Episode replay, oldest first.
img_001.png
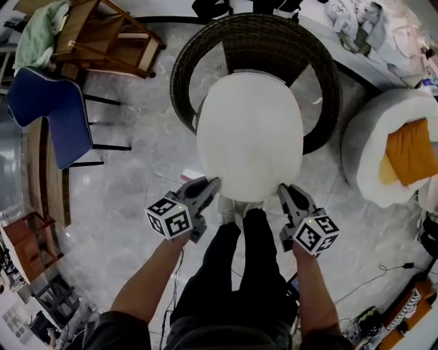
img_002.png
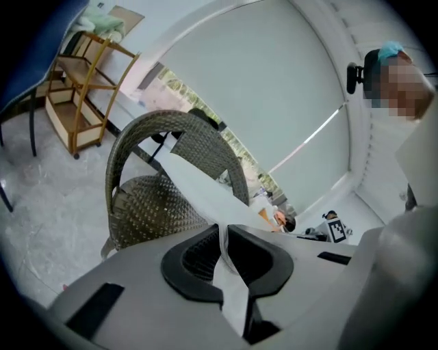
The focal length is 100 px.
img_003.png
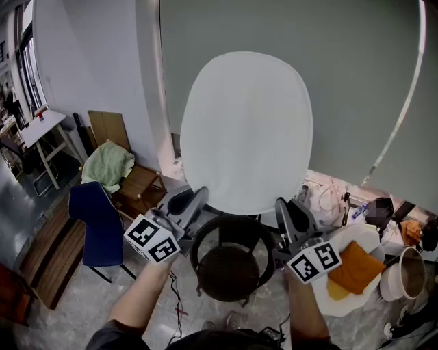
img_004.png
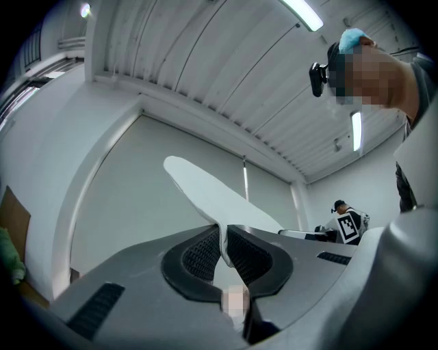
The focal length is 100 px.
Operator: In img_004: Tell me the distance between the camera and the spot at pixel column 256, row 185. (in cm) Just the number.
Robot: 154.5
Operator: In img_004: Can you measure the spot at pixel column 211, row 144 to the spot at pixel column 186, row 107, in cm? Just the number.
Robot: 59.0
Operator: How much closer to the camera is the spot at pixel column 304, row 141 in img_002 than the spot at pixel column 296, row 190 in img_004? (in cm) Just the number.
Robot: 103.7
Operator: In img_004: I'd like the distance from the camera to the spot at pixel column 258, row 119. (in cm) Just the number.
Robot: 140.7
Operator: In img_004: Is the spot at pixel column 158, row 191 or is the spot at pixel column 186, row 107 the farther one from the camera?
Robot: spot at pixel column 186, row 107
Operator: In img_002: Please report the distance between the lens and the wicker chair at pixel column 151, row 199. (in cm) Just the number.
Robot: 32.6
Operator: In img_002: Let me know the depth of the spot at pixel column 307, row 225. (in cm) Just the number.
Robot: 162.2
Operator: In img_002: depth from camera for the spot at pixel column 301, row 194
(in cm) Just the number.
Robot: 153.3
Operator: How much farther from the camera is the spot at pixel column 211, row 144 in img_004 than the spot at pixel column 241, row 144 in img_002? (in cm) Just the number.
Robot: 38.6
